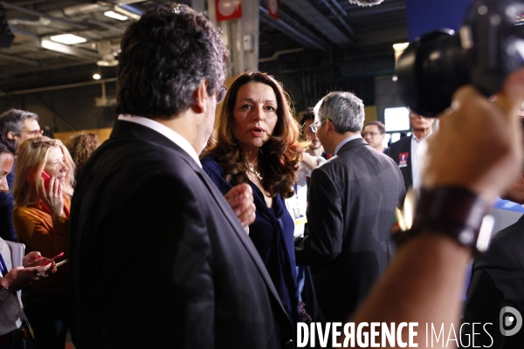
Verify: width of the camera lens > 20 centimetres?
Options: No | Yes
No
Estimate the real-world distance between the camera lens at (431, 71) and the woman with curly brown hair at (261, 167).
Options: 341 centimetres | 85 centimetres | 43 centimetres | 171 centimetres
85 centimetres
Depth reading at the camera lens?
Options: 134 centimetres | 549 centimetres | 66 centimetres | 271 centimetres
66 centimetres
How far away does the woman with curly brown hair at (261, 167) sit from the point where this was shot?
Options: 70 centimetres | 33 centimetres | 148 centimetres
148 centimetres
